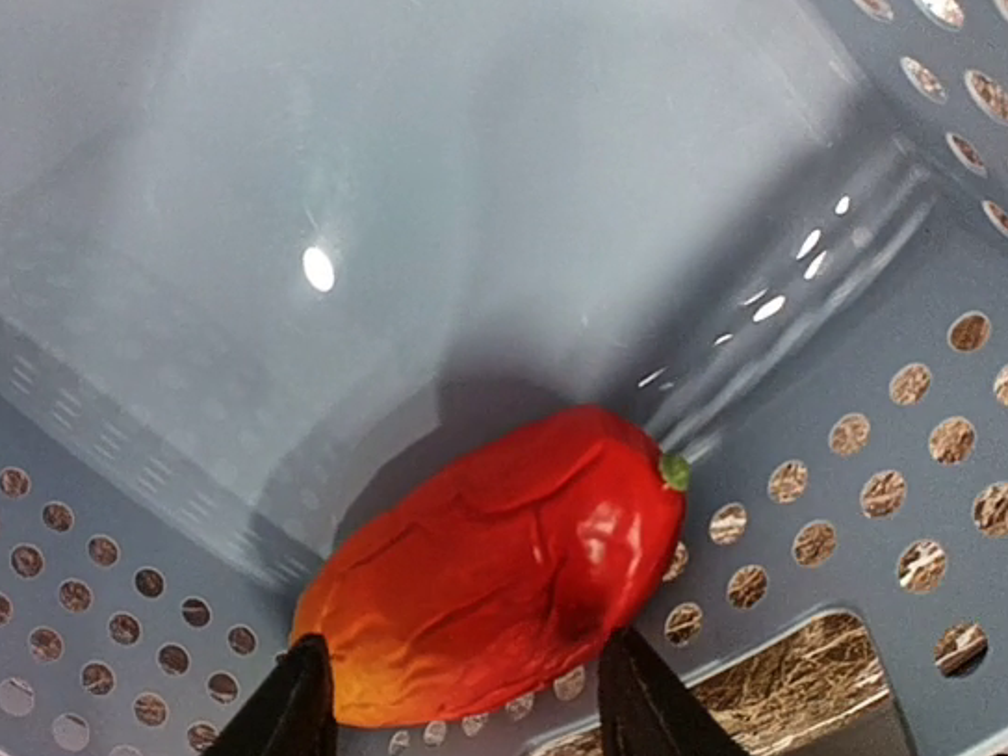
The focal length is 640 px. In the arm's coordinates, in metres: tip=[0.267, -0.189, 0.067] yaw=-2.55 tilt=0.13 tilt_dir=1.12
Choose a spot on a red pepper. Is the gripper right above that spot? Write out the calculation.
Red pepper: at (496, 580)
Going straight down, the gripper lands at: (472, 629)
Error right in the image: about 0.003 m
Error up in the image: about 0.009 m
Image right, in the arm's axes = (cos(yaw), sin(yaw)) = (cos(-2.55), sin(-2.55)) = (-0.830, -0.558)
Image up, in the arm's axes = (-sin(yaw), cos(yaw)) = (0.558, -0.830)
Move = error right * image right + error up * image up = 0.003 * (-0.830, -0.558) + 0.009 * (0.558, -0.830) = (0.003, -0.009) m
New position = tip + move = (0.267, -0.189) + (0.003, -0.009) = (0.270, -0.198) m
Length of the move = sqrt(0.003^2 + (-0.009)^2) = 0.009 m
Lined up (within 0.02 m)? 0.009 < 0.02, so yes
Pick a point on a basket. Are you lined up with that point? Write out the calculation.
Basket: at (290, 184)
Going straight down, the gripper lands at: (472, 629)
Error right in the image: about -0.036 m
Error up in the image: about 0.063 m
Image right, in the arm's axes = (cos(yaw), sin(yaw)) = (cos(-2.55), sin(-2.55)) = (-0.830, -0.558)
Image up, in the arm's axes = (-sin(yaw), cos(yaw)) = (0.558, -0.830)
Move = error right * image right + error up * image up = -0.036 * (-0.830, -0.558) + 0.063 * (0.558, -0.830) = (0.065, -0.032) m
New position = tip + move = (0.267, -0.189) + (0.065, -0.032) = (0.332, -0.221) m
Length of the move = sqrt(0.065^2 + (-0.032)^2) = 0.072 m
Lined up (within 0.02 m)? 0.072 >= 0.02, so no
